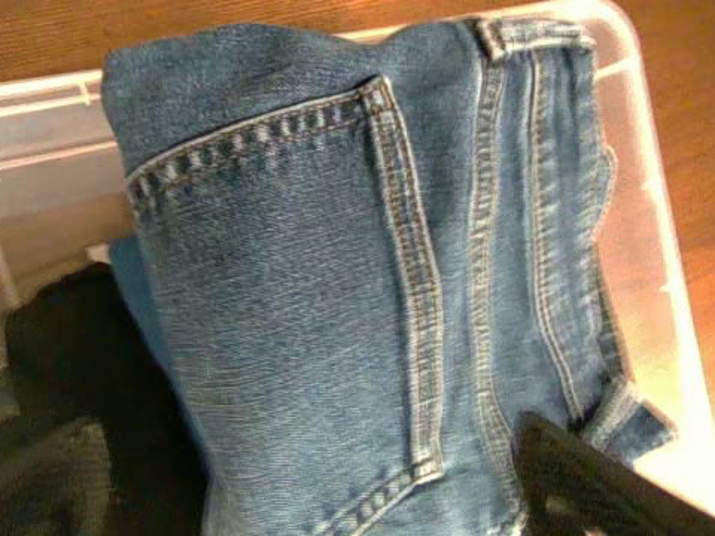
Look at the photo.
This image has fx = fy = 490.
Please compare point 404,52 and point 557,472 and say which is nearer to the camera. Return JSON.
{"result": "point 557,472"}
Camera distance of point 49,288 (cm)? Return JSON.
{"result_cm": 20.0}
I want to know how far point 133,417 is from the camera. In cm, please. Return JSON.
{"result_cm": 21.0}
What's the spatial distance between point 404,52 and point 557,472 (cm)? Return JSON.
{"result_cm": 14.1}
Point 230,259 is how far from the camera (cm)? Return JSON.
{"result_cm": 14.8}
